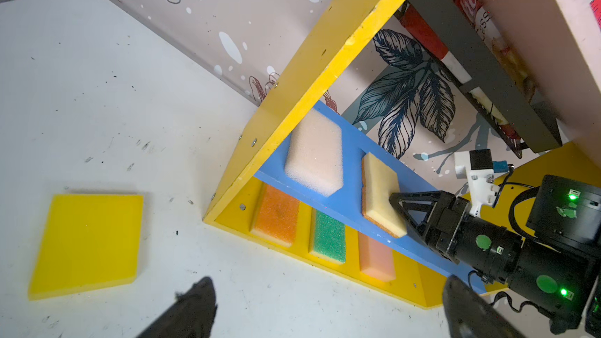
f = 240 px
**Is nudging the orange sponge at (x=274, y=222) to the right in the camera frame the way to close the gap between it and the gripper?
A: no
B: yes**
B: yes

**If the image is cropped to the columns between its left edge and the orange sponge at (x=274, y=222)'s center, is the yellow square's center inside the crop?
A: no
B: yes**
B: yes

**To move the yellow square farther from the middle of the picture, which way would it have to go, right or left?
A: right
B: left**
B: left

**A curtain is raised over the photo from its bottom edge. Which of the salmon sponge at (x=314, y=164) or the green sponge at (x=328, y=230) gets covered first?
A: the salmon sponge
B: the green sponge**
B: the green sponge

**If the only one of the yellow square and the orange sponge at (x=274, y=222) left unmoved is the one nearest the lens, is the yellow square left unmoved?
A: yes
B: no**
A: yes

